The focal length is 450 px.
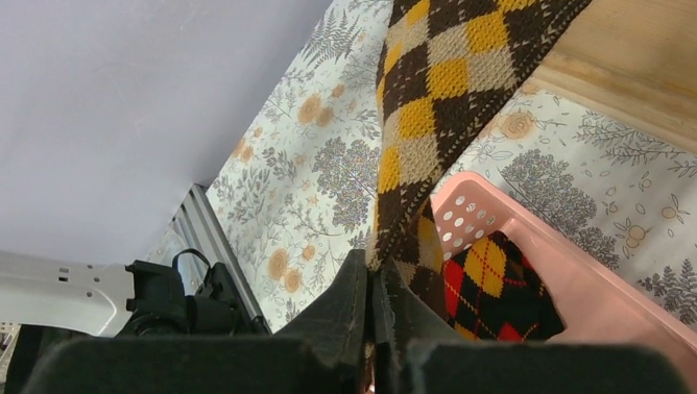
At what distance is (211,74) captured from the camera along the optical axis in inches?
28.54

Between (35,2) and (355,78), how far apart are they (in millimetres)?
405

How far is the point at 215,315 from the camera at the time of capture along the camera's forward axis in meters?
0.559

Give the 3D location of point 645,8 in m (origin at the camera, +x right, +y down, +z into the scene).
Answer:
(0.240, -0.153, 0.351)

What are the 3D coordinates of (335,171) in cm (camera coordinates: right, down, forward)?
(-1.5, -3.1, 55.8)

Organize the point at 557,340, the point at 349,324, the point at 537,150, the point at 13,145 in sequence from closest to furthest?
1. the point at 349,324
2. the point at 557,340
3. the point at 537,150
4. the point at 13,145

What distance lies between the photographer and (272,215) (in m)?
0.618

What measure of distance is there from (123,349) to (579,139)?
0.390 meters

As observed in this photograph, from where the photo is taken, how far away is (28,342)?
81.9 centimetres

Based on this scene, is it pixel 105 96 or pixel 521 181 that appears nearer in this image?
pixel 521 181

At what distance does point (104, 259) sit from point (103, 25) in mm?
400

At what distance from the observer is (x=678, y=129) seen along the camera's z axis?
278mm

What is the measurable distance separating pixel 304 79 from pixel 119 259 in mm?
470

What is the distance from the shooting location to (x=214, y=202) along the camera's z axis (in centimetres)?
73.9

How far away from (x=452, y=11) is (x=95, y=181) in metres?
0.738

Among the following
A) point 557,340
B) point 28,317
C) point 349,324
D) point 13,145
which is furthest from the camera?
point 13,145

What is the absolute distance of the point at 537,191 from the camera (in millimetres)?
369

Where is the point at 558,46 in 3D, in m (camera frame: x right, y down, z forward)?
(0.189, -0.136, 0.395)

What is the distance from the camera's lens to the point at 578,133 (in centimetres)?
36.1

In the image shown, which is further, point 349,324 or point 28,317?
point 28,317

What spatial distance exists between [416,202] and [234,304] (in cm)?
52.5

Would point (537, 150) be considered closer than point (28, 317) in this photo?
Yes

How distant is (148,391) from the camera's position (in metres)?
0.032
